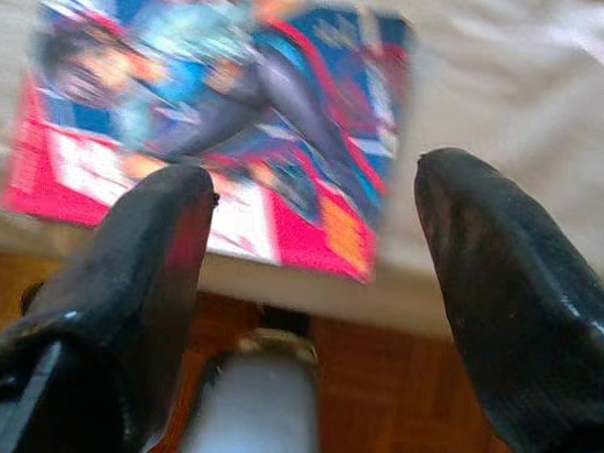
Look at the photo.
1. Which has the larger distance to the camera, the spot at pixel 141,449 or the spot at pixel 224,159?
The spot at pixel 224,159
2. What's the range from the camera to the spot at pixel 389,87?
24.0 cm
3. What's the depth of the spot at pixel 155,165 in this frame?
24.5 cm
4. Would the spot at pixel 551,6 be more than 60 cm from the camera in this shot?
No
5. What distance is the spot at pixel 248,252 from the camera at?
24.4 cm
